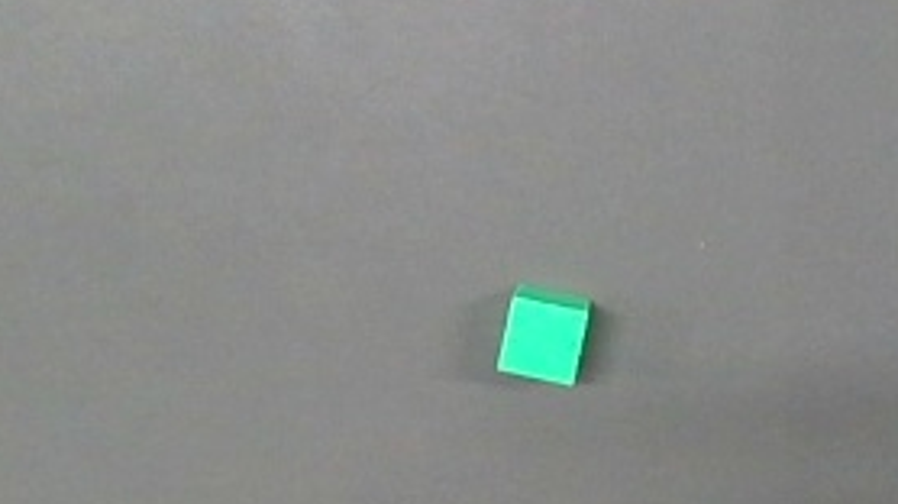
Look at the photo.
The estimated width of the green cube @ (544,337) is 4 cm.
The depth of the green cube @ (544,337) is 59 cm.
